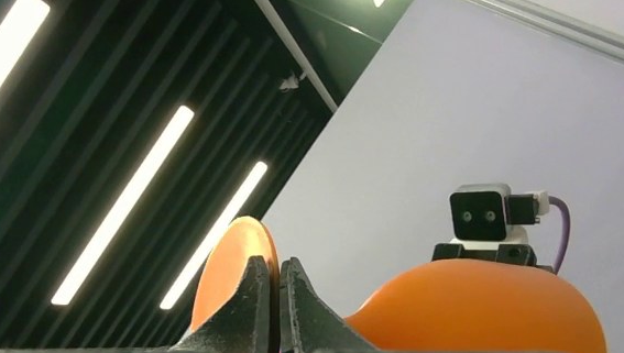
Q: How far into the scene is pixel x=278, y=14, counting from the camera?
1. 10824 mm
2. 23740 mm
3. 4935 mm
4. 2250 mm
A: 4
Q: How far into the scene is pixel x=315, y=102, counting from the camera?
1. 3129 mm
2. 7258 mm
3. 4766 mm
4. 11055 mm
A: 1
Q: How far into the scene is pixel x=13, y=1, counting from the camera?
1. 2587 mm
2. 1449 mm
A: 2
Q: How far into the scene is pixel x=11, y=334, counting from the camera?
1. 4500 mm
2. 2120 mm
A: 2
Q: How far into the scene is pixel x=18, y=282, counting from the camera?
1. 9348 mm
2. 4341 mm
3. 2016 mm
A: 3
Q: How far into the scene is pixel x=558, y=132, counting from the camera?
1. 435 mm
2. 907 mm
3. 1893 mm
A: 2
